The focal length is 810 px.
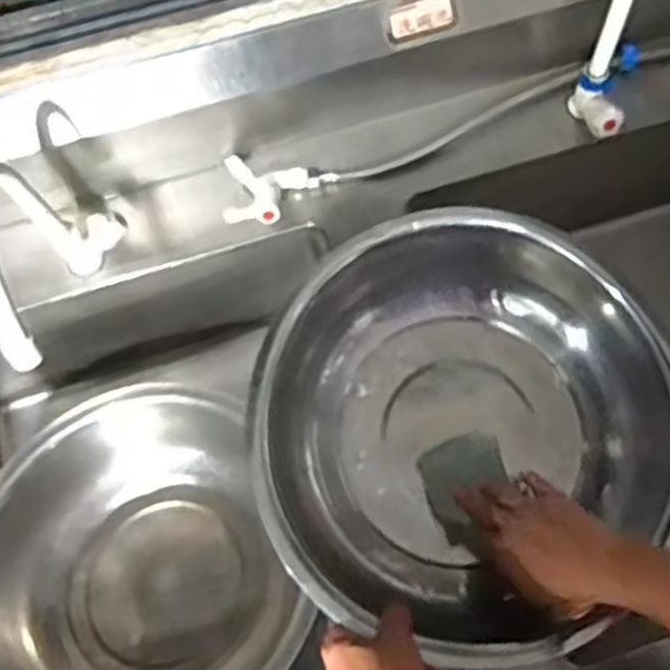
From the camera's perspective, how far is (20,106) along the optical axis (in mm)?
776

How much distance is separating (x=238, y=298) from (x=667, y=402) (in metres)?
0.52

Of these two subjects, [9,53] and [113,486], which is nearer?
[9,53]

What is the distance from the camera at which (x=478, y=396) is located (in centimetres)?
82.7

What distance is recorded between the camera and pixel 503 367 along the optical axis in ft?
2.69

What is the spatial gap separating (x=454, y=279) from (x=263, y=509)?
0.29 metres

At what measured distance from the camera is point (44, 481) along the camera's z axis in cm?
96.1

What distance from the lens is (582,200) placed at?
3.836 feet

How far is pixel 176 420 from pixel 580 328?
44.9 centimetres

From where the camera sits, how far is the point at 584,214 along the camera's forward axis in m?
1.19

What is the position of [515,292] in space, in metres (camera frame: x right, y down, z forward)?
(0.182, -0.044, 0.796)

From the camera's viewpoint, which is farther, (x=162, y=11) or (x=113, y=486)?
(x=113, y=486)

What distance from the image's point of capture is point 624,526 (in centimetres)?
71.0

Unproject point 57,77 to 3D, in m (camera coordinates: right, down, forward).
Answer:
(-0.263, -0.249, 0.775)

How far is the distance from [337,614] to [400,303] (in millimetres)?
304

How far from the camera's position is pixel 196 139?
2.907ft

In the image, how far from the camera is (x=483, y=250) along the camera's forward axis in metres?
0.79

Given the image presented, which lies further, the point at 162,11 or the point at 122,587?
the point at 122,587

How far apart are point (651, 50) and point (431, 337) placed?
16.15 inches

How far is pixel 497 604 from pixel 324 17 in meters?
0.58

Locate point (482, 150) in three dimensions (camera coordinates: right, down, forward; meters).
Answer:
(0.164, -0.205, 0.868)
